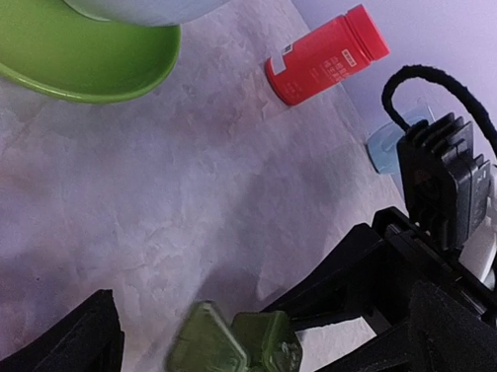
Operator: Between the green plate at x=5, y=13 and the image centre, which has the smaller pixel x-coordinate, the object or the centre?
Robot: The object.
Operator: Quick one, camera's view: which side of the bottle at x=348, y=43 is closer to the gripper, left or right?
Robot: Left.
Operator: Should a person facing the camera turn left to look at the green plate at x=5, y=13?
Robot: No.
